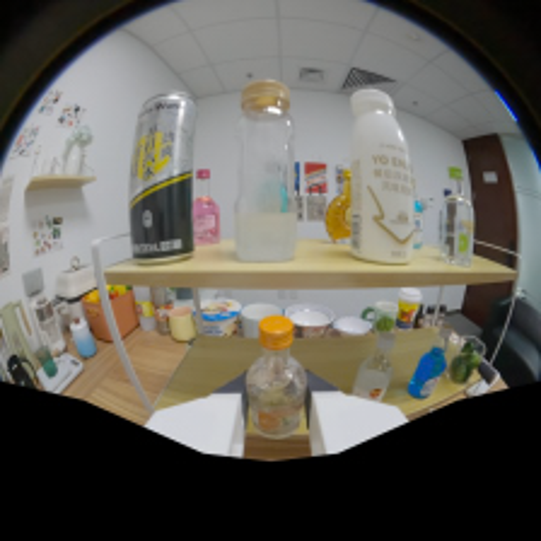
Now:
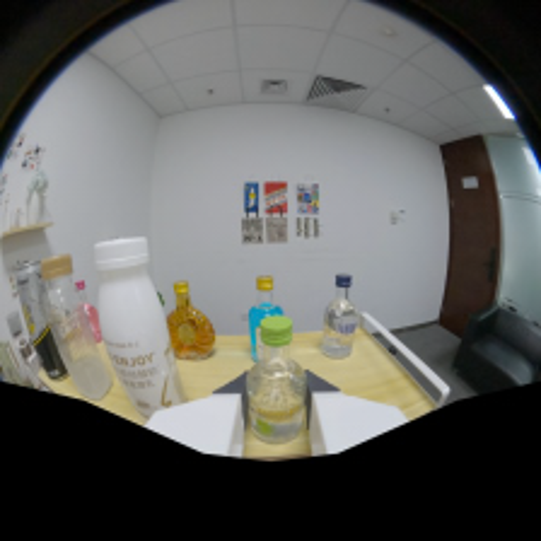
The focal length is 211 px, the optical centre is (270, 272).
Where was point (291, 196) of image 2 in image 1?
[330, 177]
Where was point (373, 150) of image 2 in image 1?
hidden
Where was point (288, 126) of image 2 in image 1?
[325, 112]
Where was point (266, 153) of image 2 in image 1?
[306, 135]
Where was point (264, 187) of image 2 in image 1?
[305, 167]
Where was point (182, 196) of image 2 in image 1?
[222, 173]
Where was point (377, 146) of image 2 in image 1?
[408, 136]
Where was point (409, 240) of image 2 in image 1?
[437, 227]
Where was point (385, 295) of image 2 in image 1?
hidden
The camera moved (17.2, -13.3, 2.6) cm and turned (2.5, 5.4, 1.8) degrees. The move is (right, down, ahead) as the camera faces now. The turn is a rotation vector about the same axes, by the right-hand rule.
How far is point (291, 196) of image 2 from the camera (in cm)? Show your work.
Match in image 1: (330, 177)
Lens distortion: too large to triangulate
Depth ≈ 182.9 cm
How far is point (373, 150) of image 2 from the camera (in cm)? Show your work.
Match in image 1: hidden, so can't triangulate
Depth ≈ 176.8 cm
